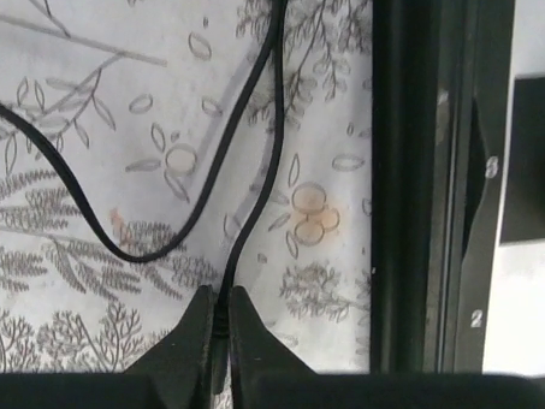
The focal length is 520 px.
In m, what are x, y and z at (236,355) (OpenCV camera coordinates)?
(-0.007, 0.027, 0.093)

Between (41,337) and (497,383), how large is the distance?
0.14 m

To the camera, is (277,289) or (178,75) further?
(277,289)

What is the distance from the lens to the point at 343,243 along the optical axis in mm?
150

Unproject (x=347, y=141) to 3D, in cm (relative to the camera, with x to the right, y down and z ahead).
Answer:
(2.0, -1.7, 14.2)

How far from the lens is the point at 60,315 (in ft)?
0.47

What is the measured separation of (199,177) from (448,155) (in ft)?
0.21

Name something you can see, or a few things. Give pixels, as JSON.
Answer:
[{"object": "thin black cable", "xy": [134, 258]}]

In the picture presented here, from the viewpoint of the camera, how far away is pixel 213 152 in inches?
5.41

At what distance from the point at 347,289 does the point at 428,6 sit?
0.08 m

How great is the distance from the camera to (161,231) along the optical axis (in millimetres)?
142

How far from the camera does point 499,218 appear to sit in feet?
0.37

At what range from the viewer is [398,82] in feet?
0.40

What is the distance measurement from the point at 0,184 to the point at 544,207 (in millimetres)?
131

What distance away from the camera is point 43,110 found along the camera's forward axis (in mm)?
128

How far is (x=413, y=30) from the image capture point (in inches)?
4.37

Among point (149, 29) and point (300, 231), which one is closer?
point (149, 29)
